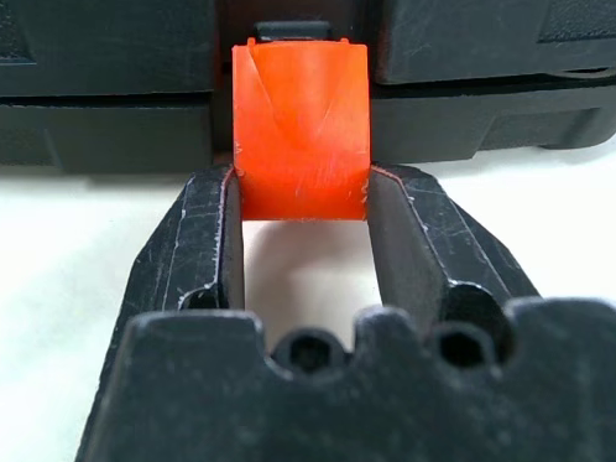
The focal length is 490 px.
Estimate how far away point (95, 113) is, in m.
0.113
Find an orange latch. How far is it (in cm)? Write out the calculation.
Location: (302, 91)
Endpoints: (301, 41), (301, 219)
Size in the image = 219 - 41 = 178 px
Physical size ≈ 3.6 cm
Depth = focal length × physical size / size in the image = 490 × 3.6 / 178 = 9.9 cm
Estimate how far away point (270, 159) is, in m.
0.099
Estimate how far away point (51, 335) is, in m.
0.106
